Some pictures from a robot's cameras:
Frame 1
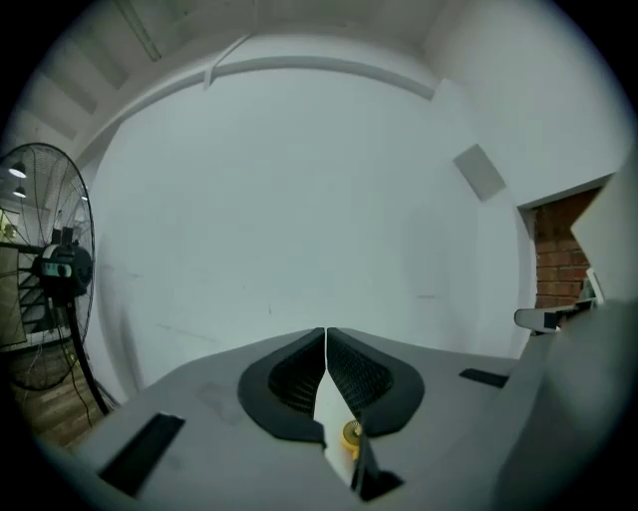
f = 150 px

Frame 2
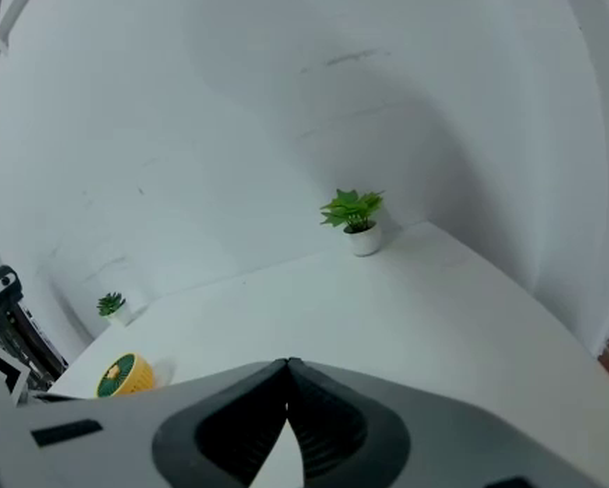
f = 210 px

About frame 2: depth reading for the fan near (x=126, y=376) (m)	0.16
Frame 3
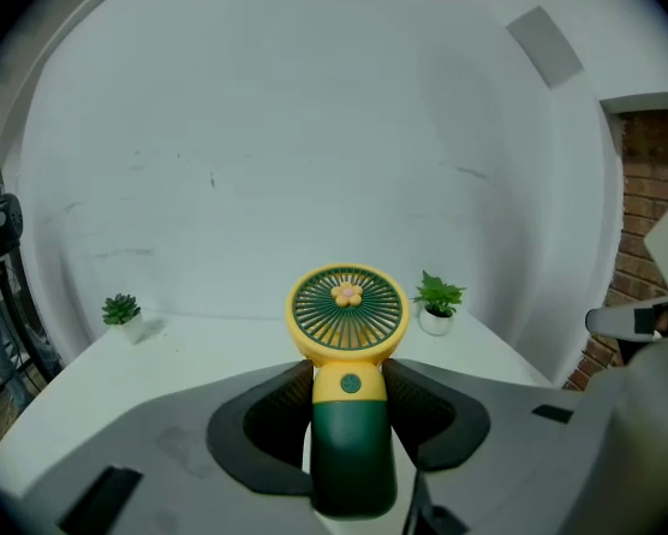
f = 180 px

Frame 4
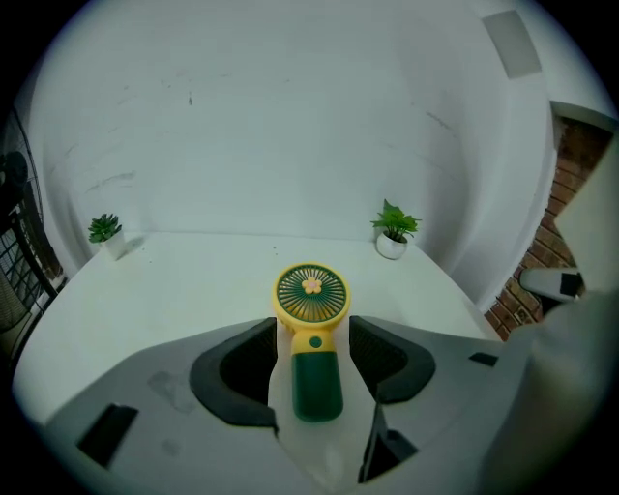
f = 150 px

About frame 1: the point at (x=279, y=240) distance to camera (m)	0.38
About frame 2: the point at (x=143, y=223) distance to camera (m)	0.40
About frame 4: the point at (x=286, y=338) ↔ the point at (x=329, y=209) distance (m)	0.22
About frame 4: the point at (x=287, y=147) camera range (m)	0.21
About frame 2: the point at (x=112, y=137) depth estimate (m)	0.33
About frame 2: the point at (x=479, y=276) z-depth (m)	0.20
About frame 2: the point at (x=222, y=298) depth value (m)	0.36
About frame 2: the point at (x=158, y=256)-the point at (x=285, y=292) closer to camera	point at (x=285, y=292)
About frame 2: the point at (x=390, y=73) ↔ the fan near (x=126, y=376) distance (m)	0.55
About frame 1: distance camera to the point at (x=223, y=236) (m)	0.37
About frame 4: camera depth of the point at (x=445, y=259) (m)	0.38
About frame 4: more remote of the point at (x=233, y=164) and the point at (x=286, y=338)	point at (x=233, y=164)
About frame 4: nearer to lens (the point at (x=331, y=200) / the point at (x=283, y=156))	point at (x=283, y=156)
